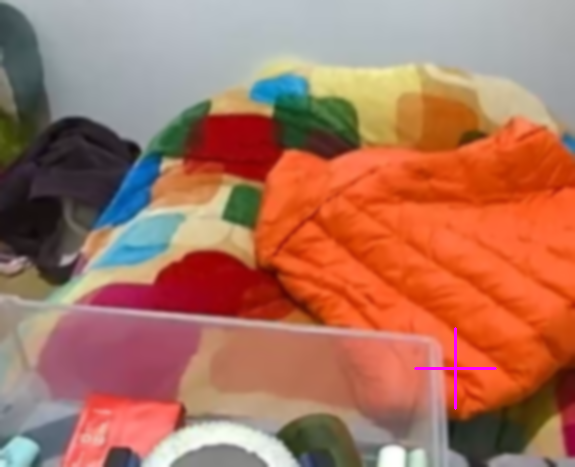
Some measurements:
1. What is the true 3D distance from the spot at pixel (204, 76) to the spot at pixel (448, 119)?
1.107 meters.
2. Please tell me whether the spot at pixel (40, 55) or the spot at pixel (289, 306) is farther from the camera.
The spot at pixel (40, 55).
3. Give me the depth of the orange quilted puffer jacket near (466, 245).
0.506 meters.
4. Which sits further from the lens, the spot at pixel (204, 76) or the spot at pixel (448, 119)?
The spot at pixel (204, 76).
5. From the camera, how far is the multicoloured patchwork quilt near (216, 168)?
0.813 meters.
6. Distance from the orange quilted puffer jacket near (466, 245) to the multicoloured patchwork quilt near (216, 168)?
0.431 meters.
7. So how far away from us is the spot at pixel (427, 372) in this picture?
0.239 meters.
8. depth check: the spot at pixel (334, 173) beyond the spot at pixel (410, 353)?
Yes.
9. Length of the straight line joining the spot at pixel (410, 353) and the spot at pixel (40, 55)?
1.864 meters.
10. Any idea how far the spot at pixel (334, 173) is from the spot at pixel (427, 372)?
0.422 meters.
